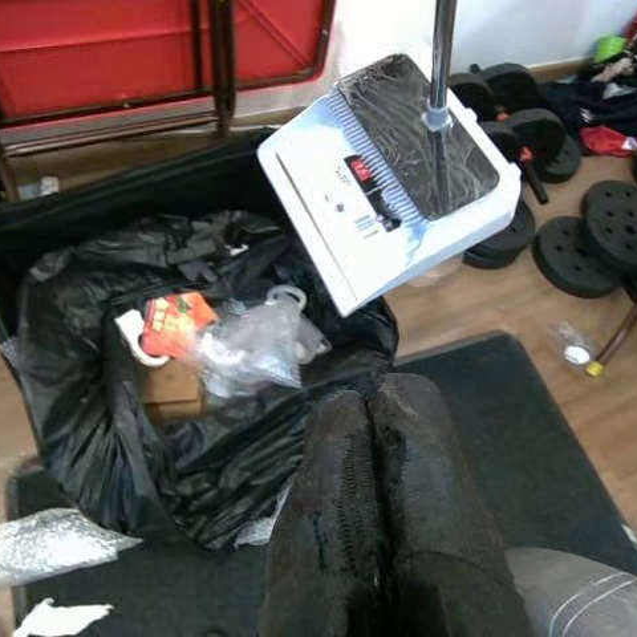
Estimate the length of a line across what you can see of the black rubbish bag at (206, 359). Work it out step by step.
Actual size ≈ 52.9 cm
Opposite edges: (132, 171), (267, 513)
Size in the image = √((267 − 132)² + (513 − 171)²) = 368 px
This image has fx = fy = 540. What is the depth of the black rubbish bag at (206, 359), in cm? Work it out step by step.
Distance from the camera = focal length × actual size / size in the image = 540 × 52.9 / 368 = 77.6 cm
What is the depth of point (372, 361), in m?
0.774
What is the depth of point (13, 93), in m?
0.854
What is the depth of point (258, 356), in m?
0.750
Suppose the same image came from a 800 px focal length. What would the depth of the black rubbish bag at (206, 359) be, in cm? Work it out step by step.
Distance from the camera = focal length × actual size / size in the image = 800 × 52.9 / 368 = 115.0 cm
